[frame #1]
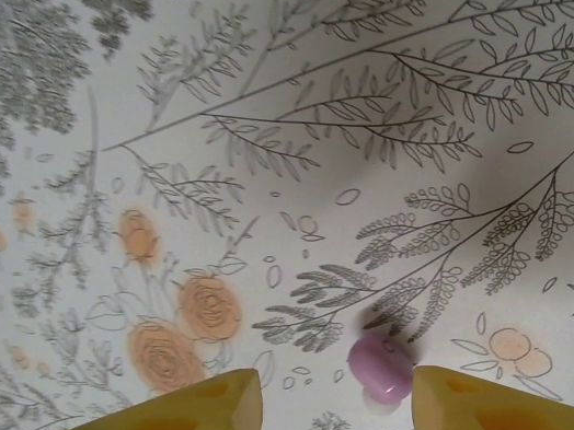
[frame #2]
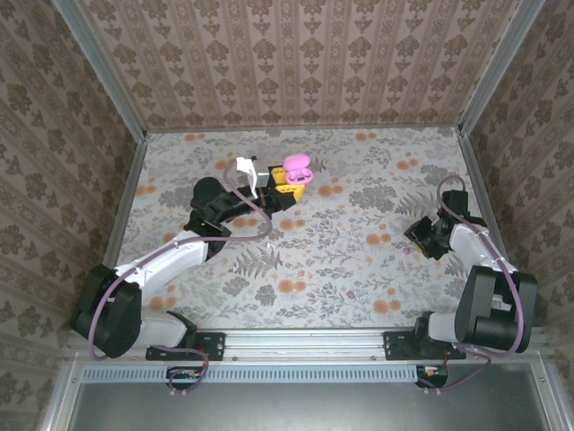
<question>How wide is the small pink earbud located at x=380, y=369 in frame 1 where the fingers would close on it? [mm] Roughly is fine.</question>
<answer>16 mm</answer>
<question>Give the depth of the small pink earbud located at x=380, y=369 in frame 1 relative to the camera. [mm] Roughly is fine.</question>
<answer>123 mm</answer>
